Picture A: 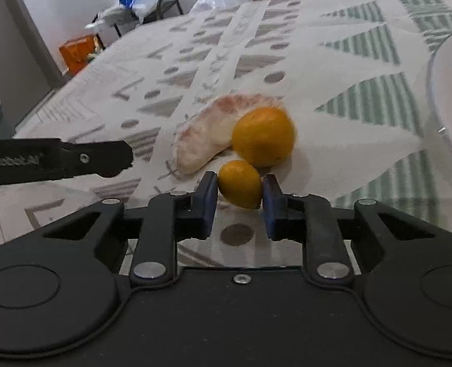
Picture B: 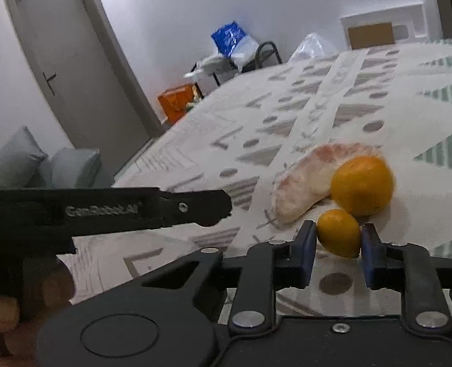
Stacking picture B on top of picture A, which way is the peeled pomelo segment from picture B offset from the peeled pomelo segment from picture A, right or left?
right
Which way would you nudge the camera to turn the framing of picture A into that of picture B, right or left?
left
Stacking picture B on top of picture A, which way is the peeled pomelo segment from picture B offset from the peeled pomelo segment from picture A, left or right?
right
